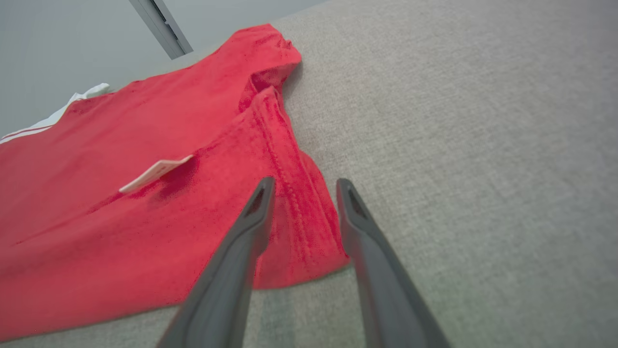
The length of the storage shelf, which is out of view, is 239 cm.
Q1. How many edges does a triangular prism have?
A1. A triangular prism has nine edges.

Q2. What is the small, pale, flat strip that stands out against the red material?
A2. A tag or label

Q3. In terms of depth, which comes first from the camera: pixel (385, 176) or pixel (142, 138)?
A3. pixel (385, 176)

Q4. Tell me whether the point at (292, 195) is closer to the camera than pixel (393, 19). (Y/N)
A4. Y

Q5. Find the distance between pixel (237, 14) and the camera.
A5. 0.552m

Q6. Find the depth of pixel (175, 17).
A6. 0.537m

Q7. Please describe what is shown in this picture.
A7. A crumpled red cloth item with a small pale tag lies on a grey, textured surface, with the two dark fingers of a gripper extending towards it.

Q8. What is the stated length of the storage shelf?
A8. 239 cm

